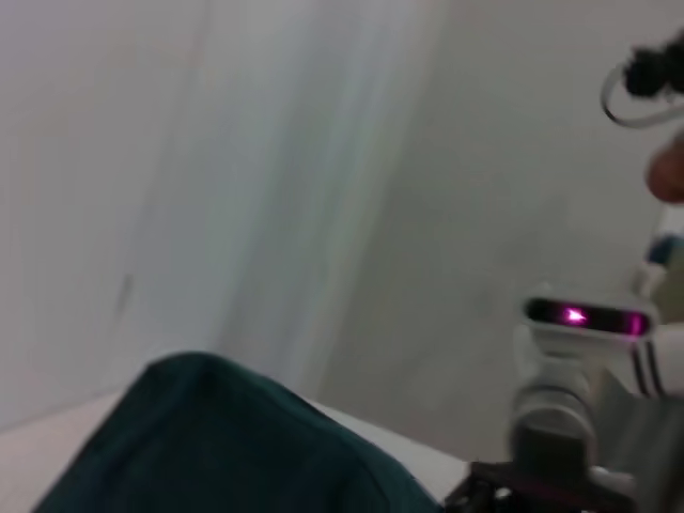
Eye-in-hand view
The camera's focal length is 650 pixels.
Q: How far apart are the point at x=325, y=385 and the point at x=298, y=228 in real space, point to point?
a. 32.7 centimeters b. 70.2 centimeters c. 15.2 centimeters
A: b
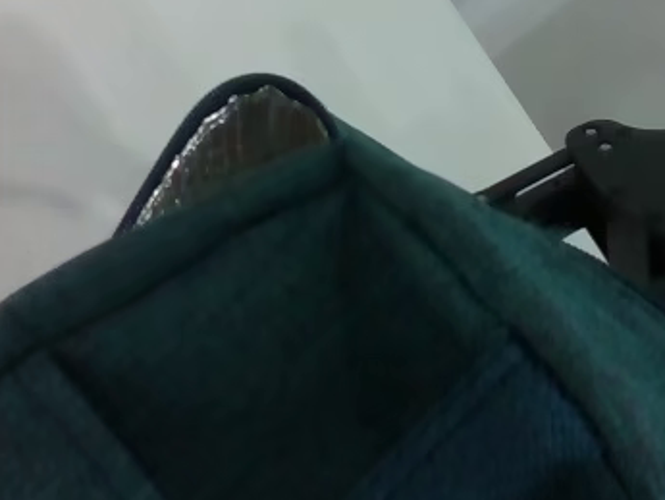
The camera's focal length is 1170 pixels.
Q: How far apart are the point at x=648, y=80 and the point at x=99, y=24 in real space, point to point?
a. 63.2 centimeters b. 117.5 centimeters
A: b
